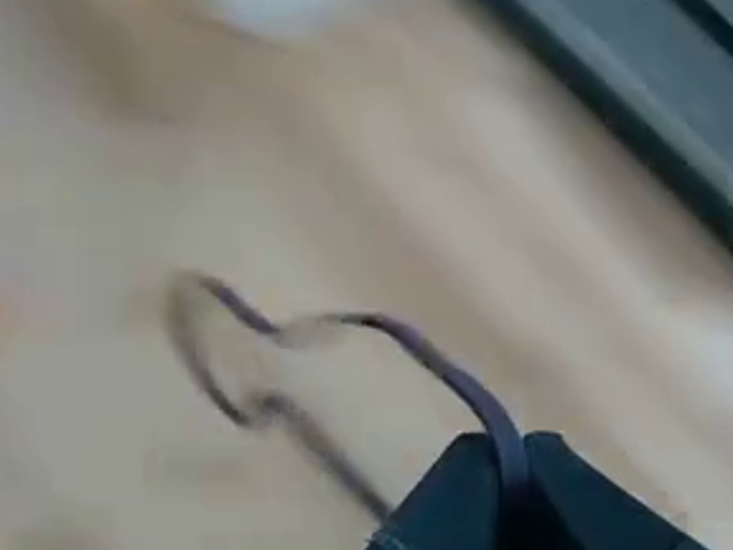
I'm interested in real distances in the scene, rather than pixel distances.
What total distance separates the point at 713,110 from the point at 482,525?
1.608 m

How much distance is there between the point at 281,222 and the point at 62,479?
0.155 metres

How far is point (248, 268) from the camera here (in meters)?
0.404

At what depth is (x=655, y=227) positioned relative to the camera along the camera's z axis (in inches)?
17.19

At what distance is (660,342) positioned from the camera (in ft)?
1.325

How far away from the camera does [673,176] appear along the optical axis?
1.448 feet

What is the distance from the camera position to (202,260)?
404 millimetres

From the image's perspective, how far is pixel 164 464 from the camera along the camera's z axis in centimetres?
35.6

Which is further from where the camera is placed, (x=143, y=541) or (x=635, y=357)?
(x=635, y=357)

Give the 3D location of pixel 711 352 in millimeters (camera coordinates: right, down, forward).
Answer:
(175, 39, 403)

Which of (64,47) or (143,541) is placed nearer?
(143,541)

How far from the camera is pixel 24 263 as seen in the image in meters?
0.396

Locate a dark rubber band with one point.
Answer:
(296, 360)

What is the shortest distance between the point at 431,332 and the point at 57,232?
18.2cm

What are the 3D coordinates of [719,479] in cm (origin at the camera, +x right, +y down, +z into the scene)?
(16.7, 9.7, 37.2)

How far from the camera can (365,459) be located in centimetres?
36.3

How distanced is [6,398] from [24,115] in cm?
15.0

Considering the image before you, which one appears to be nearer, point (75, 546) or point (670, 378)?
point (75, 546)
